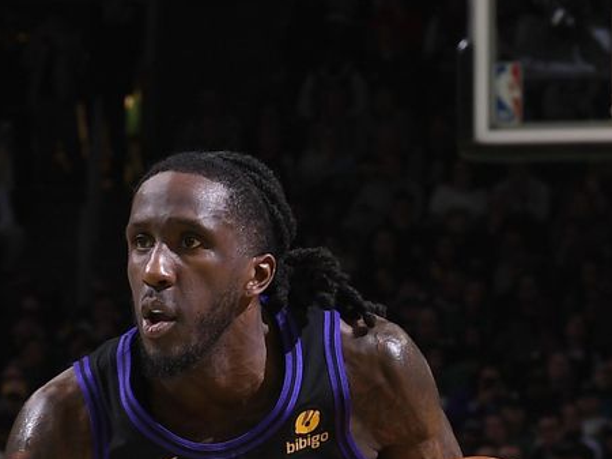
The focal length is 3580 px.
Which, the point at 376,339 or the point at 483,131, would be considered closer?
the point at 376,339

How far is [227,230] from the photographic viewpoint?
23.1 ft

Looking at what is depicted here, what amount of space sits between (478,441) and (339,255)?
3773mm

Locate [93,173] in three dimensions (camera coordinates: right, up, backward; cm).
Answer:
(-154, 40, -2583)

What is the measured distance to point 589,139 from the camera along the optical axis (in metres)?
14.0

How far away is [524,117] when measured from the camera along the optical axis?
14092 mm

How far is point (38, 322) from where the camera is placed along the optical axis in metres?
22.6

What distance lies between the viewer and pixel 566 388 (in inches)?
789

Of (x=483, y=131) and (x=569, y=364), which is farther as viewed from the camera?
(x=569, y=364)

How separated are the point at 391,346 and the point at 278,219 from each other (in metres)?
0.35

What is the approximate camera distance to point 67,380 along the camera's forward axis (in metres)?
7.21

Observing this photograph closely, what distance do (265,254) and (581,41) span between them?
779cm

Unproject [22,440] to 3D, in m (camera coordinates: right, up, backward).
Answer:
(-0.56, -0.42, -7.09)

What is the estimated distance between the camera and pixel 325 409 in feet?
23.7

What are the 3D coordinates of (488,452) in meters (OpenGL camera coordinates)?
(0.93, -1.13, -18.13)

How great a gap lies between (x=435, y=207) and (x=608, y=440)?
426cm

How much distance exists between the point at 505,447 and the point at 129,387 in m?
11.2

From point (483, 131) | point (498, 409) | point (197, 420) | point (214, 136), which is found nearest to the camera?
point (197, 420)

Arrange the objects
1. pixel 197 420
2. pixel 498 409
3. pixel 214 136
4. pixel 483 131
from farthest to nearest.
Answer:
pixel 214 136
pixel 498 409
pixel 483 131
pixel 197 420

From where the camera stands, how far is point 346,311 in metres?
7.54

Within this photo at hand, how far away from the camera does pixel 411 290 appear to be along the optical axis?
21219 mm

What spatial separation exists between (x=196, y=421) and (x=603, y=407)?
1265cm

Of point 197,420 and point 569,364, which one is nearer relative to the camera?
point 197,420
